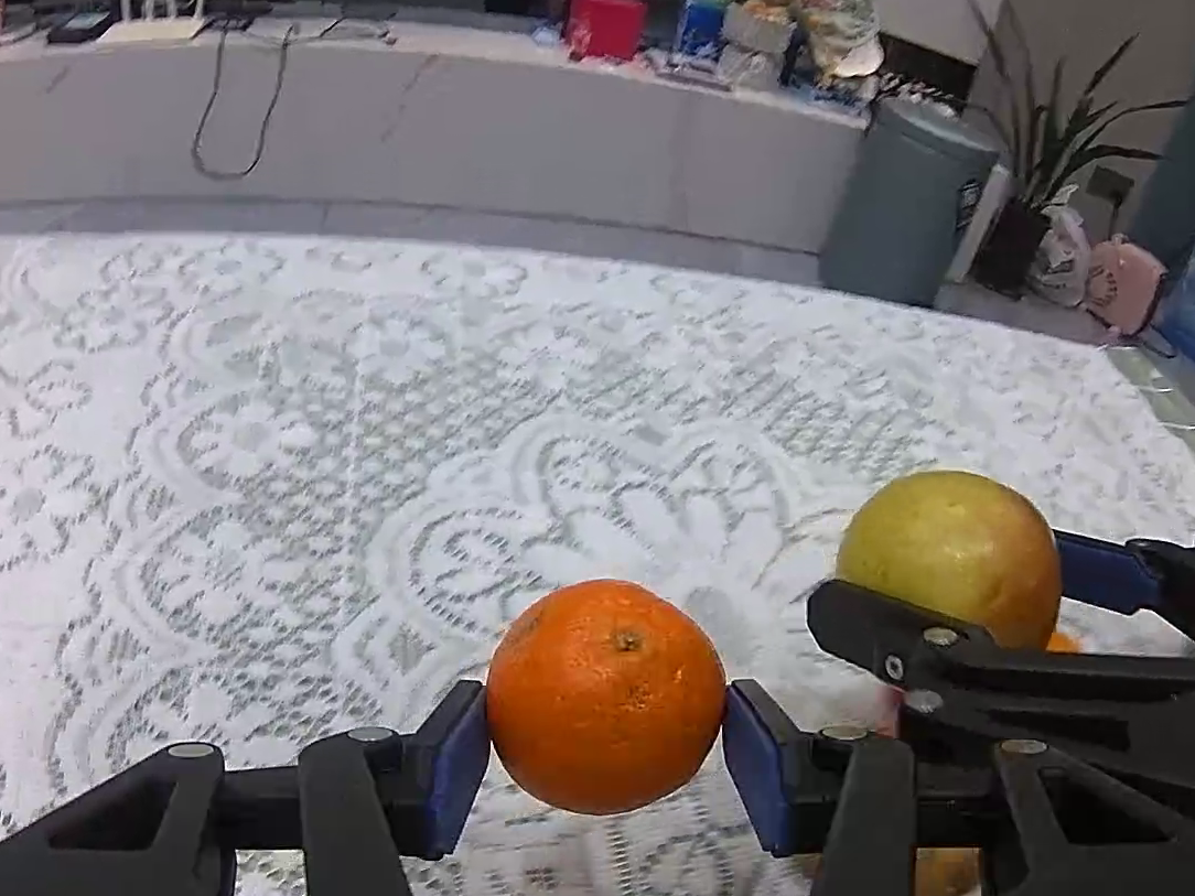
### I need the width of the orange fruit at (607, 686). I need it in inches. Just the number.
1.7

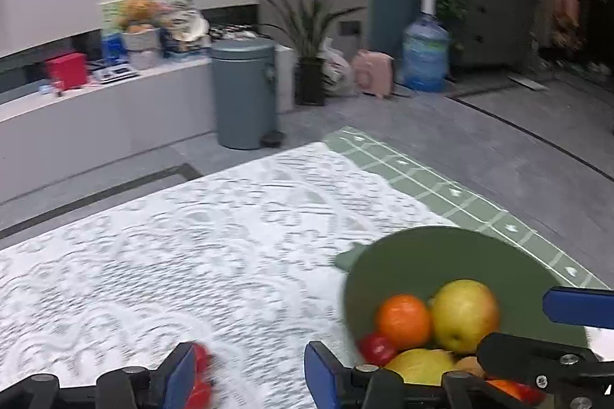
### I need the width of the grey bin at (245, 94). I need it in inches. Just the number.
9.3

